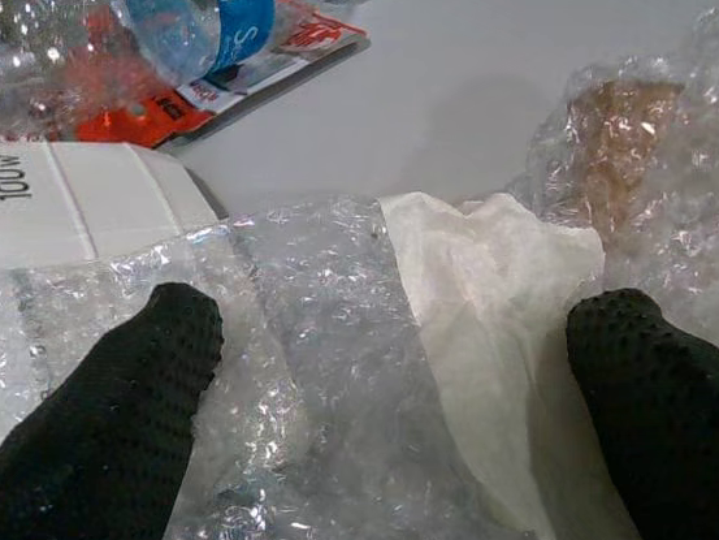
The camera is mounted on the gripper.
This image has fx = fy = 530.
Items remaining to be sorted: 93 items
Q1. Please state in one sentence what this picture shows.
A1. The picture shows two dark, textured gripper fingers positioned over clear plastic wrap and crumpled whitish paper, with various packaging items on a pale surface behind them.

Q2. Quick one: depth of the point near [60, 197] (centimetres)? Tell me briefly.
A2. Approximately 13.9 centimetres.

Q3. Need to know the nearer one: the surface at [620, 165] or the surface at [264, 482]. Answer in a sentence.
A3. It's the surface at [264, 482].

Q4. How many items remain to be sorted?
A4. There are 93 items remaining to be sorted.

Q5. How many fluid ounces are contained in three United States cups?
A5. Three United States cups contain 24 United States fluid ounces.

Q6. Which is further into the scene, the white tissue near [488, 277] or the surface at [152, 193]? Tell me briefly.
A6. Farther: the surface at [152, 193]

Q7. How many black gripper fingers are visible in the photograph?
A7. Two black gripper fingers are visible.

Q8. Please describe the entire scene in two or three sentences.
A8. Two black gripper fingers with a dotted texture extend into the view from the lower left and lower right, with translucent plastic wrapping and a crumpled off-white sheet between them. Behind them, a white item with printed text lies at the left, and a clear plastic object with a blue label rests near orange and red packaging at the upper left. At the right, a brownish item is visible within or beneath clear bubbly plastic, and the background is a plain light grey surface.

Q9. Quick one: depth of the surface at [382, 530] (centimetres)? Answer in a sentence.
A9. Its depth is about 8.5 centimetres.

